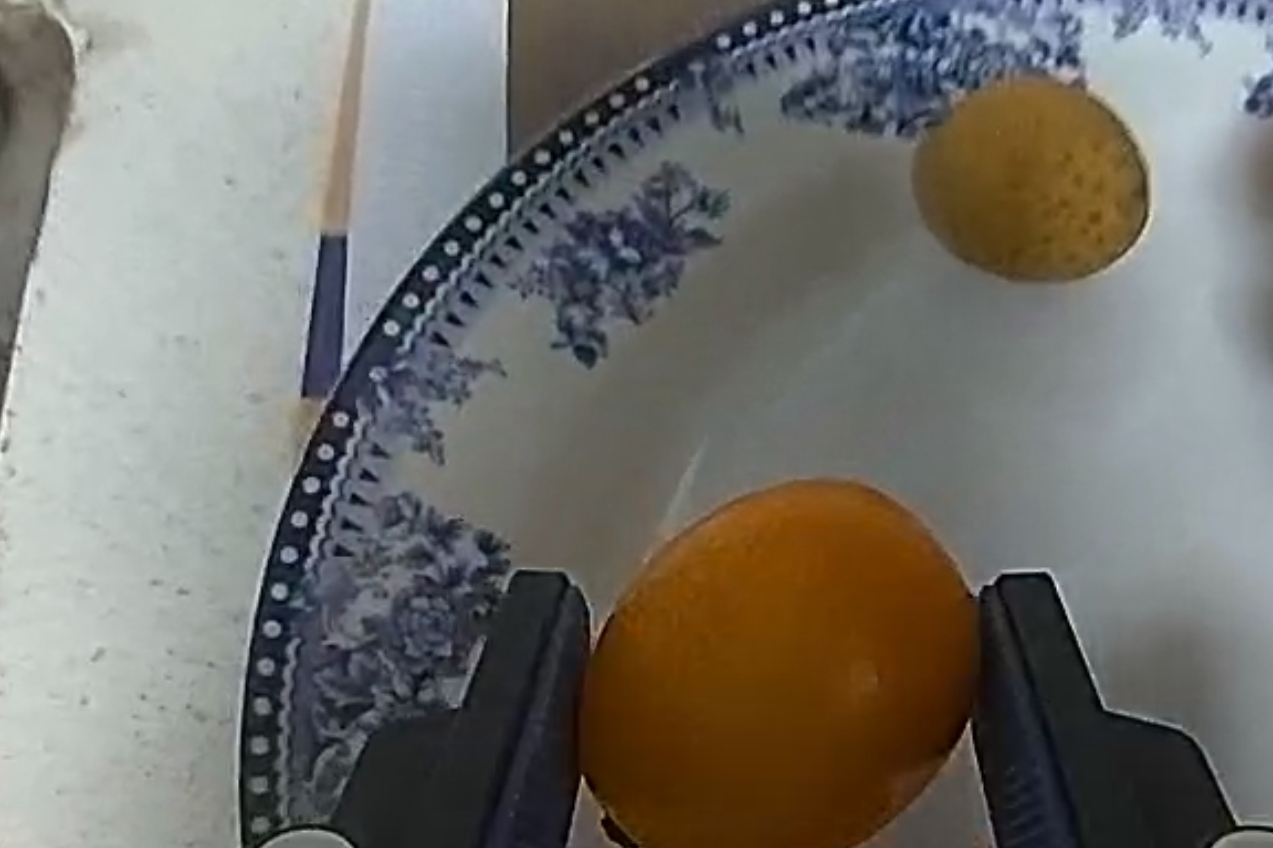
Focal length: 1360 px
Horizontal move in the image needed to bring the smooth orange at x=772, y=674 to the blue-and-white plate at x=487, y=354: left.
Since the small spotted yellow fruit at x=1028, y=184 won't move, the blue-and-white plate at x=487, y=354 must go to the right in the image to meet it.
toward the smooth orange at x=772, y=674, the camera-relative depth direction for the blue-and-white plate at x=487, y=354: closer
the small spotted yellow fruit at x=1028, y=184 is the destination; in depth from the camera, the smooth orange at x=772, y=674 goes farther
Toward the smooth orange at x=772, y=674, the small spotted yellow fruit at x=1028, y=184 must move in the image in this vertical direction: down.
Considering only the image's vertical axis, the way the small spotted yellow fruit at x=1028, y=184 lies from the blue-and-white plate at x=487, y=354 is up.
